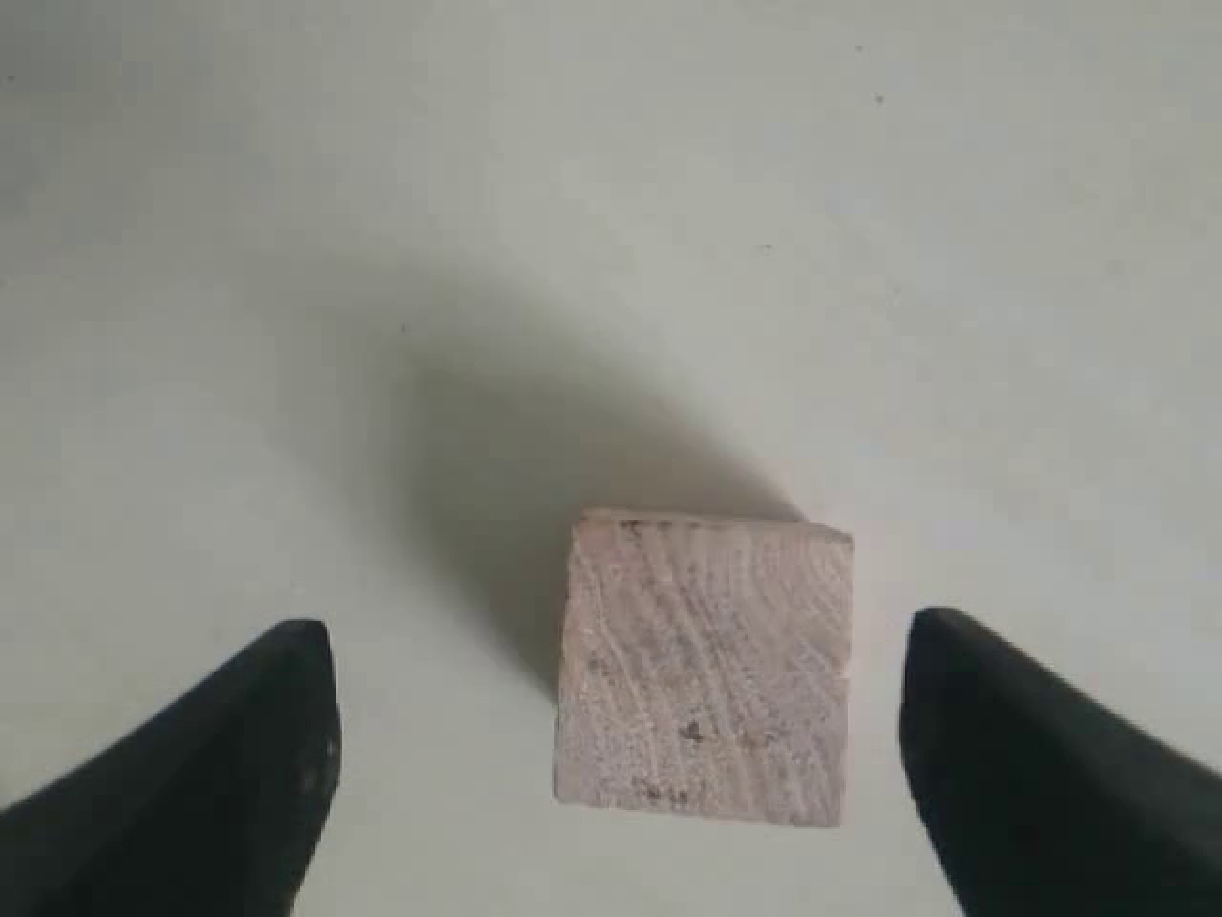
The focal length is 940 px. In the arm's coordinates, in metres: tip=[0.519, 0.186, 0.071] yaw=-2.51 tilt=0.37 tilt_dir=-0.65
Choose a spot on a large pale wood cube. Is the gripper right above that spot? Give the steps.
Large pale wood cube: at (707, 625)
Where the gripper would land: (638, 617)
Gap right in the image ≈ 0.012 m
Gap up in the image ≈ -0.001 m
Image right, in the arm's axes = (cos(yaw), sin(yaw)) = (cos(-2.51), sin(-2.51)) = (-0.807, -0.590)
Image up, in the arm's axes = (-sin(yaw), cos(yaw)) = (0.590, -0.807)
Move = gap right × image right + gap up × image up = 0.012 × (-0.807, -0.590) + (-0.001) × (0.590, -0.807) = (-0.010, -0.006) m
Goal = tip + move = (0.519, 0.186) + (-0.010, -0.006) = (0.509, 0.180) m
Length of the move = √((-0.010)² + (-0.006)²) = 0.012 m
Lined up (within 0.02 m)? 0.012 < 0.02, so yes
